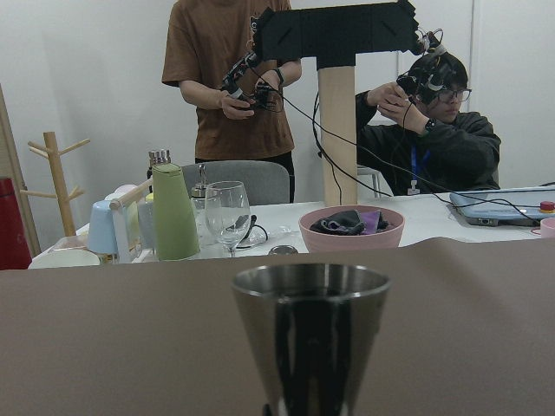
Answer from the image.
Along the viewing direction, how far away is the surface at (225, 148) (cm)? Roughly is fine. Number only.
153

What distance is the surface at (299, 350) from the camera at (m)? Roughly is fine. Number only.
0.11

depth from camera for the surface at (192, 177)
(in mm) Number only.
1322

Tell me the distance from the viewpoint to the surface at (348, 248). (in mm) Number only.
671

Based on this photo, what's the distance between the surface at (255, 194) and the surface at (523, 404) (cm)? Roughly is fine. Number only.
108

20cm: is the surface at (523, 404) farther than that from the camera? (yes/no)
yes

